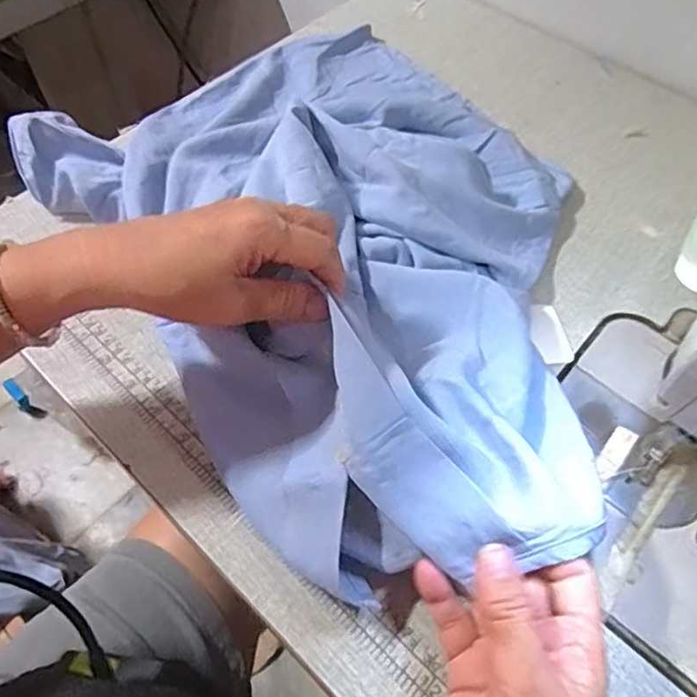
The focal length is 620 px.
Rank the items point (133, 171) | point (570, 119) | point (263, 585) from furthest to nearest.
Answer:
point (570, 119)
point (133, 171)
point (263, 585)

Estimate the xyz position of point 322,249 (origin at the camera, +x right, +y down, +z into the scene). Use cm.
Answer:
(-1.3, -4.9, 30.1)

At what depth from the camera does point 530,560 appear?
292 mm

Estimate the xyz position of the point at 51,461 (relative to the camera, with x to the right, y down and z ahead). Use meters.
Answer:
(-0.529, 0.199, 1.108)

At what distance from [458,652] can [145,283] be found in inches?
8.60

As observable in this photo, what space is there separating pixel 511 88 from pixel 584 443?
1.123ft

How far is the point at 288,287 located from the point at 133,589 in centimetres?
32.7

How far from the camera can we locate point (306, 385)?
340mm

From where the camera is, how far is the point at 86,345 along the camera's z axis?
392mm

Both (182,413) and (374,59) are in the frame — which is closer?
(182,413)

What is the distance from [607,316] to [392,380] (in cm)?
19.5

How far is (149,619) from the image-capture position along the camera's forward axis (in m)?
0.496

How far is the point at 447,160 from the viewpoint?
0.413 m

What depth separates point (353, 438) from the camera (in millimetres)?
299

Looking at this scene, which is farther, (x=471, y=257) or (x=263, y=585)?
(x=471, y=257)

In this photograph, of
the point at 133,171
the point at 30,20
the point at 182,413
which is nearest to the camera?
the point at 182,413

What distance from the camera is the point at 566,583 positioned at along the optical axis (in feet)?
0.944

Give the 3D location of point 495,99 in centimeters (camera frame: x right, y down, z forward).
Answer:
(12.8, -21.7, 53.0)

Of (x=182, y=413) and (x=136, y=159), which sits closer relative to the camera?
(x=182, y=413)

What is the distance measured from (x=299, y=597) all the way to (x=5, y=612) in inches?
15.11

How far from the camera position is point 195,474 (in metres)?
0.354

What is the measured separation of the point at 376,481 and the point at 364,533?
35 mm

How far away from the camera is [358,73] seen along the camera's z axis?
1.782ft
